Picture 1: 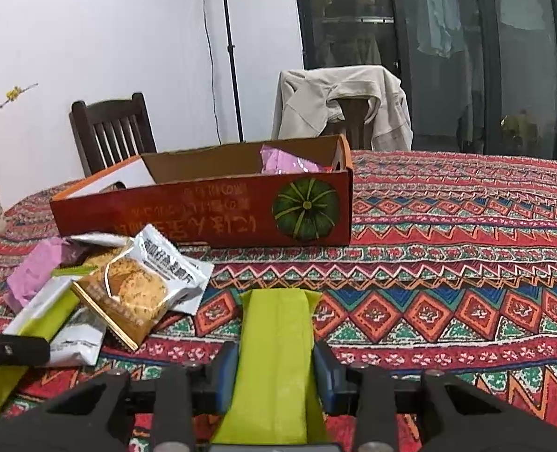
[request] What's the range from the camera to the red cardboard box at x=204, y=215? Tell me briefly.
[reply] It's 312 mm away.
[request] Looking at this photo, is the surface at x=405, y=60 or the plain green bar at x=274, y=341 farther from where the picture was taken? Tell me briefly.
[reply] the surface at x=405, y=60
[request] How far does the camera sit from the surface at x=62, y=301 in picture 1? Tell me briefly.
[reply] Looks like 204 mm.
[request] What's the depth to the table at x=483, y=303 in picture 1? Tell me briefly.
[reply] Approximately 205 mm.
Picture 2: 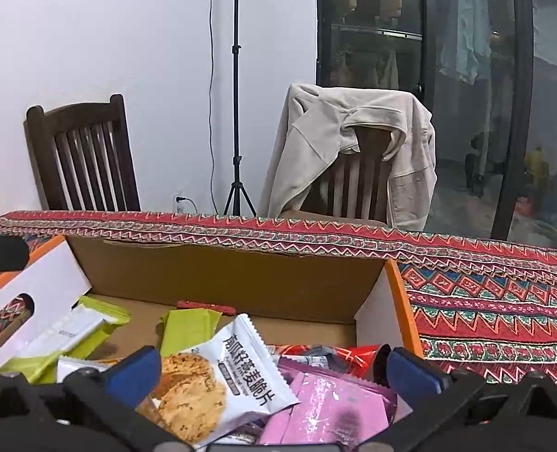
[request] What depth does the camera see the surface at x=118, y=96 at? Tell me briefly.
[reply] About 974 mm.
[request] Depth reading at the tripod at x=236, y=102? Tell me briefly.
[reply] Roughly 1604 mm from the viewpoint.
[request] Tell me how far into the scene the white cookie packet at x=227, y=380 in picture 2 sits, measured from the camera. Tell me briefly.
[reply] Somewhere near 165 mm.
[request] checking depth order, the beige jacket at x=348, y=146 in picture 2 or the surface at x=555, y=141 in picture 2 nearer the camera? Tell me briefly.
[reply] The beige jacket at x=348, y=146 in picture 2, it seems.
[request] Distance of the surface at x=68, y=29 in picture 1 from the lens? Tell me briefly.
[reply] About 810 mm.
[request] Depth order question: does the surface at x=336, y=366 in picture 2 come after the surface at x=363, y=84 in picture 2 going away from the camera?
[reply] No
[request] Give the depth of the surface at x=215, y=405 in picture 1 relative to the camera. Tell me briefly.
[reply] 87 mm from the camera.
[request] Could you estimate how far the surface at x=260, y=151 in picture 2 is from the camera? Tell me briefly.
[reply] 1710 mm or so.
